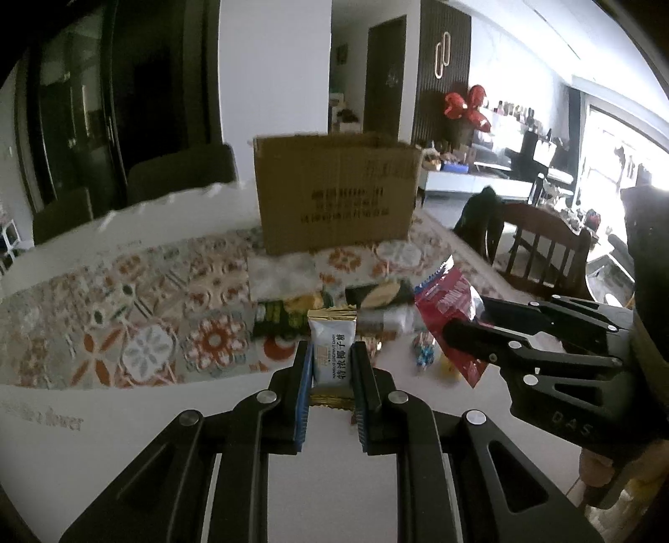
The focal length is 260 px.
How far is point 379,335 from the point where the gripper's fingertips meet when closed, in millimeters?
135

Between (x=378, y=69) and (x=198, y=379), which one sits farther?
(x=378, y=69)

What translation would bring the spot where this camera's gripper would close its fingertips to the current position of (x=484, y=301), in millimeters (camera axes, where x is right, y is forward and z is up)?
(103, 20, 23)

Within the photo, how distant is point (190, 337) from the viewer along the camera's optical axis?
252 mm

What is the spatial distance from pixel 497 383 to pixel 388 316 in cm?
14.4

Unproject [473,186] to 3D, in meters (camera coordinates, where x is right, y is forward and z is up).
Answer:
(1.490, 2.260, 1.018)

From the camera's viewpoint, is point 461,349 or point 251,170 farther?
point 251,170

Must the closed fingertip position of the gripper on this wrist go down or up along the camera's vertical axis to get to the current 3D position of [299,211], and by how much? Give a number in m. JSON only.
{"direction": "up", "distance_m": 0.131}

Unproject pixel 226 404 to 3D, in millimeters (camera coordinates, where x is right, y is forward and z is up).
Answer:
(-94, 199, -108)

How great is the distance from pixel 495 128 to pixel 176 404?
137.15 inches

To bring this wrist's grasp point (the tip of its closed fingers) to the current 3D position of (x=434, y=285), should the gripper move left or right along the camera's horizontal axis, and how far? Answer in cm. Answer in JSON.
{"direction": "right", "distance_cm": 6.2}

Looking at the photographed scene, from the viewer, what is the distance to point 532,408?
0.068 metres

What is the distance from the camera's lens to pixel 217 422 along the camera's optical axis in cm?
6.7

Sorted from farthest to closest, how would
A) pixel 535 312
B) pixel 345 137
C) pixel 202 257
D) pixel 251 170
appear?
pixel 251 170, pixel 345 137, pixel 202 257, pixel 535 312

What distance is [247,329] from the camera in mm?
266

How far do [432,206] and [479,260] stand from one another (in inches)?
86.71

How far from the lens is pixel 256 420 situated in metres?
0.066

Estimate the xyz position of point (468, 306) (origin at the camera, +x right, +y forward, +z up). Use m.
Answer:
(0.084, 0.141, -0.014)

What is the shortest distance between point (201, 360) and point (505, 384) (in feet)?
1.054

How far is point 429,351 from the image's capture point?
9.14 inches

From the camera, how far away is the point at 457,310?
0.139 meters

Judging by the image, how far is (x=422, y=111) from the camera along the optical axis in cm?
198.7

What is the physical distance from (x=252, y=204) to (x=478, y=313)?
1.596 feet

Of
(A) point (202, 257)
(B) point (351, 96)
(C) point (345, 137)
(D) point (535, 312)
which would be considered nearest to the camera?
(D) point (535, 312)

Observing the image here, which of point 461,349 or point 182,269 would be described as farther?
point 182,269

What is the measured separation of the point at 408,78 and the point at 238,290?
2.713 meters

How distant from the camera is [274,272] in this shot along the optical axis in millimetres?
340
